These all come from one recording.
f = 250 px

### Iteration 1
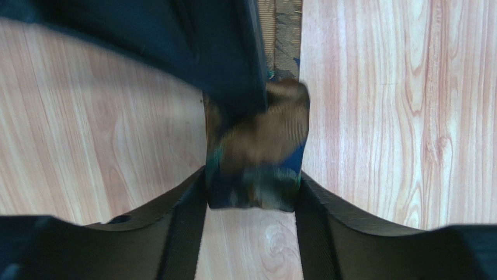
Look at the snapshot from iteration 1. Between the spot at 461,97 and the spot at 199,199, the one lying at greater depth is the spot at 461,97.
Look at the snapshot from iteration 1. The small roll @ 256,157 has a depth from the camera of 11.2 centimetres.

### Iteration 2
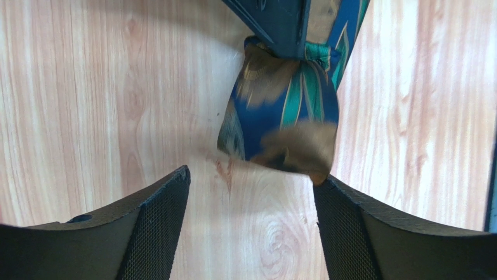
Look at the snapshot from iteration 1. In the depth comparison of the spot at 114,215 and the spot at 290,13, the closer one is the spot at 290,13.

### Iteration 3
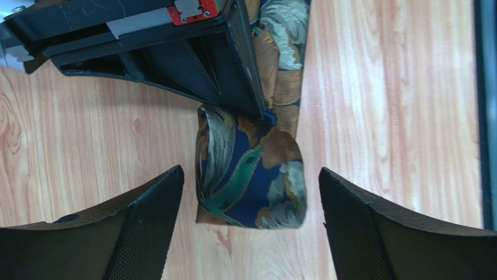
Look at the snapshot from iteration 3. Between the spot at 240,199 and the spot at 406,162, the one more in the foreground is the spot at 240,199.
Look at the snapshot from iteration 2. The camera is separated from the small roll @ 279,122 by 11.5 centimetres.
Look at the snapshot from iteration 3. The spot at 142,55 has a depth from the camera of 13.6 centimetres.
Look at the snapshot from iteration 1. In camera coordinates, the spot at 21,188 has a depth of 16.2 centimetres.
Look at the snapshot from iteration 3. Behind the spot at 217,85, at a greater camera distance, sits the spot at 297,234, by 4.6 centimetres.
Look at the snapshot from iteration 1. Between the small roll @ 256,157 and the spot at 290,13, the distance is 8.3 centimetres.
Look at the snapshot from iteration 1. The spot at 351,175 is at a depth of 16.1 centimetres.
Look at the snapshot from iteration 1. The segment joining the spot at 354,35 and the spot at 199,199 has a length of 12.4 centimetres.
